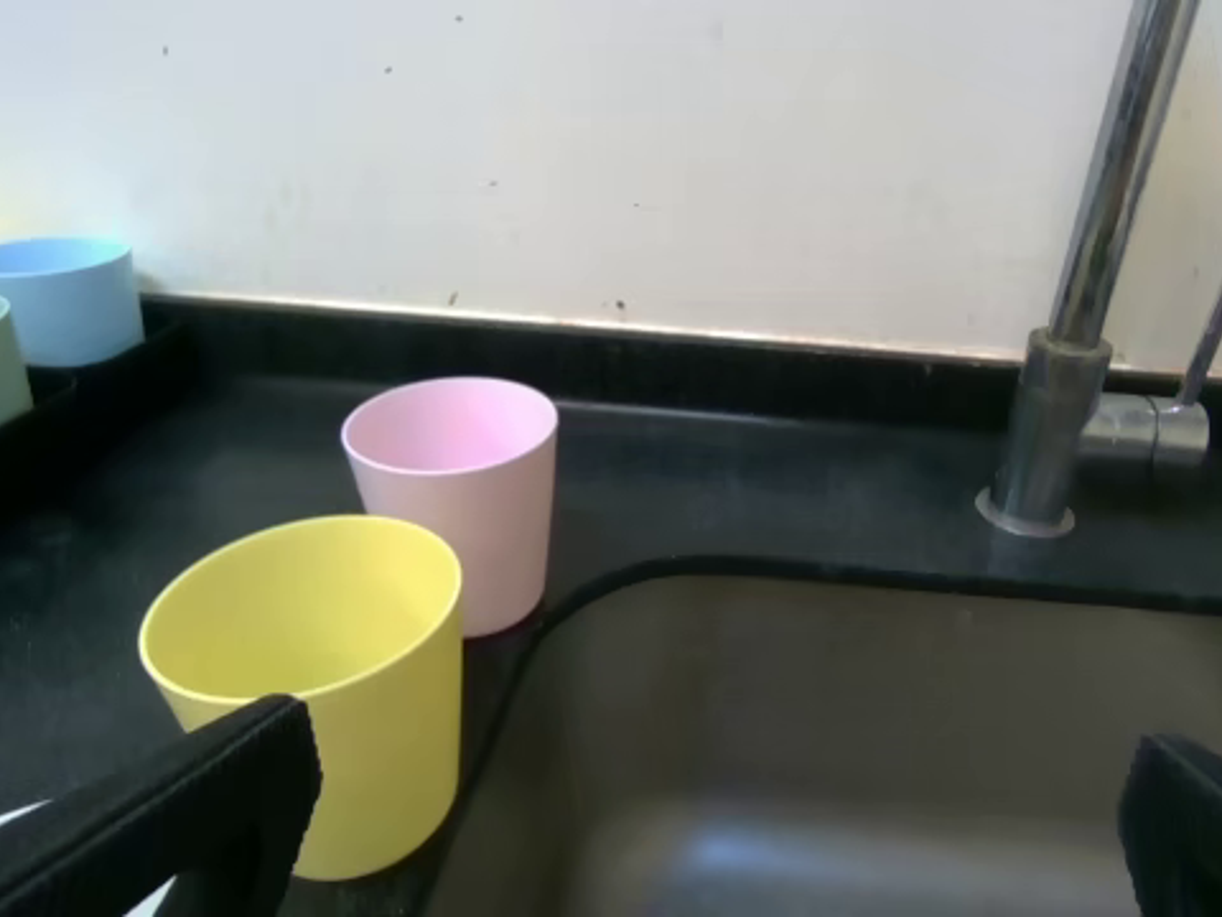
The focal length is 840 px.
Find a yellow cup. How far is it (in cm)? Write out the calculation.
Position in the image: (306, 615)
Opposite edges: (241, 540), (449, 808)
Span in pixels = sqrt((449 - 241)^2 + (808 - 540)^2) = 339 px
Real span ≈ 10.0 cm
Depth = focal length * real span / span in pixels = 840 * 10.0 / 339 = 24.8 cm
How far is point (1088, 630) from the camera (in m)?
0.371
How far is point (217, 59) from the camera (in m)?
0.443
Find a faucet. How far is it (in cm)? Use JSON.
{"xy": [1075, 421], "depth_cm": 38.2}
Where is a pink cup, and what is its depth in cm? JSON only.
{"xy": [454, 436], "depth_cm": 34.0}
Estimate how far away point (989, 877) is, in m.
0.268
